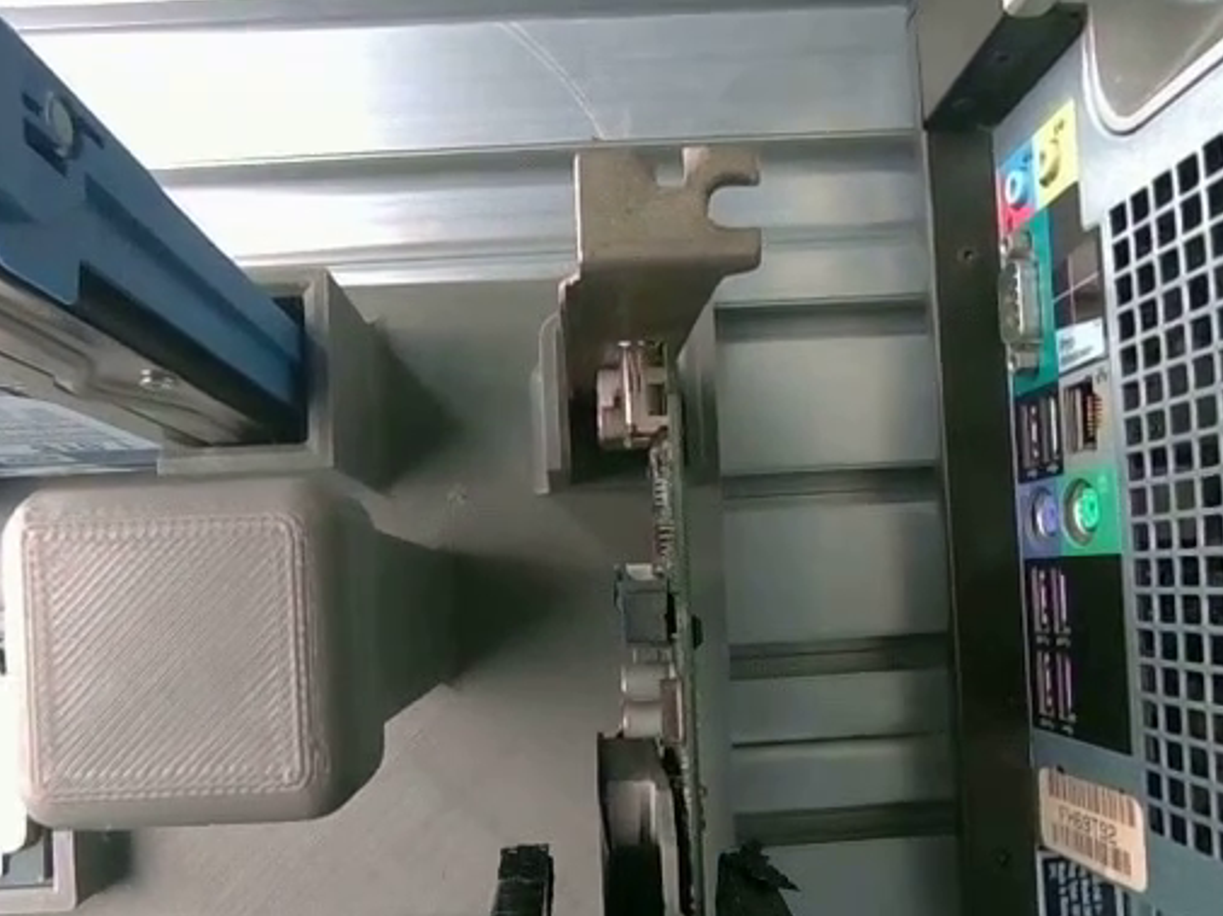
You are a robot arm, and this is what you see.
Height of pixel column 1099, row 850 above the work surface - 4.2 cm
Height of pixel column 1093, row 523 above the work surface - 4.6 cm
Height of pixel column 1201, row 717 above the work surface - 7.3 cm
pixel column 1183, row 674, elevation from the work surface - 7.1 cm
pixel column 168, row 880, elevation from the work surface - 0.0 cm
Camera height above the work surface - 22.0 cm
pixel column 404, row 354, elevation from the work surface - 0.0 cm
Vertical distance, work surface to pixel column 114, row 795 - 14.1 cm
